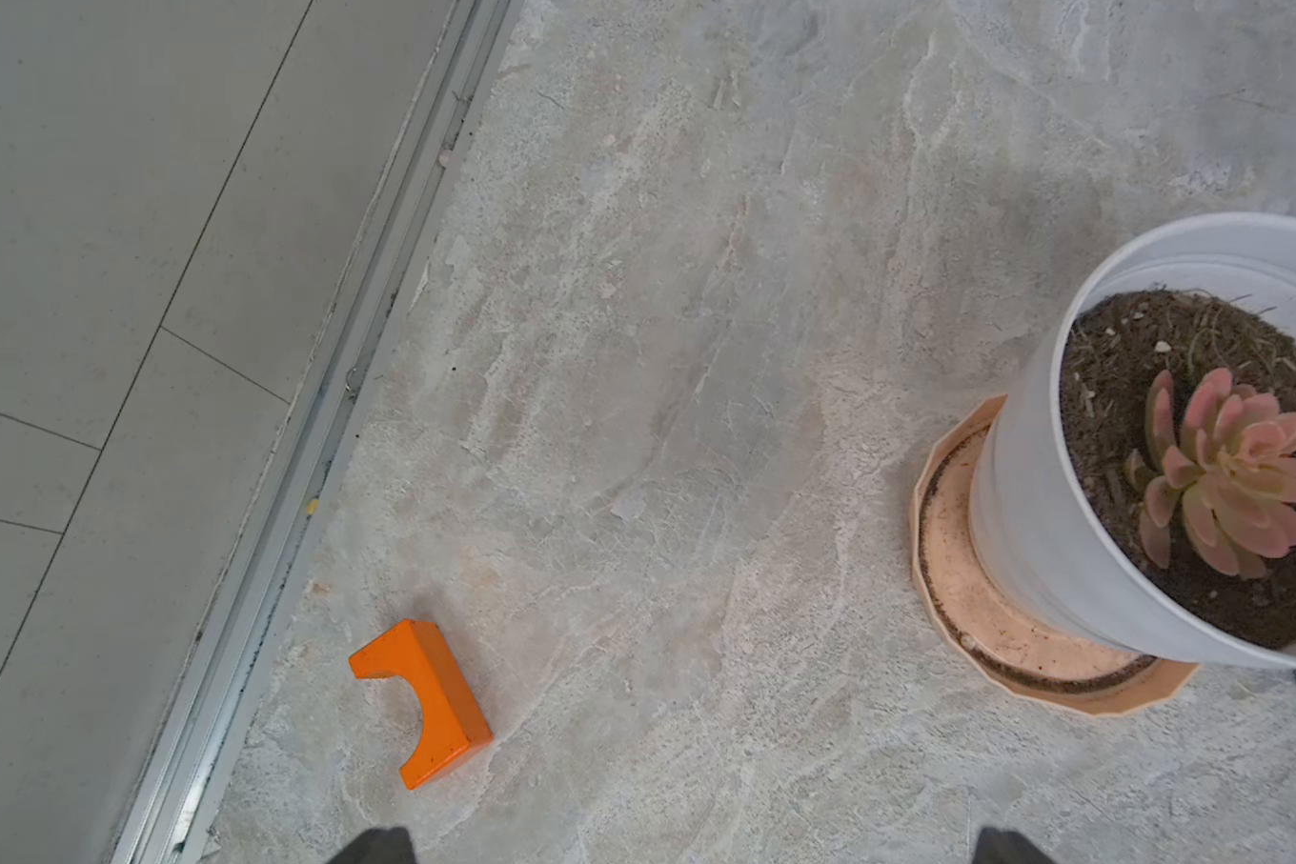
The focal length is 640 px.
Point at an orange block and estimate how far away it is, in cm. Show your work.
Pixel: (410, 654)
Endpoints: (386, 631), (452, 766)
Apparent span = sqrt((452 - 386)**2 + (766 - 631)**2) = 150 px
True span ~ 5.9 cm
Depth = focal length * true span / apparent span = 640 * 5.9 / 150 = 25.2 cm
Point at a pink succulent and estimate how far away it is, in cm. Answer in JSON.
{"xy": [1229, 472], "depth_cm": 19.8}
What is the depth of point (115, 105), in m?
0.26
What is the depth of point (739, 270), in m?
0.34
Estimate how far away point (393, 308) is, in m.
0.35
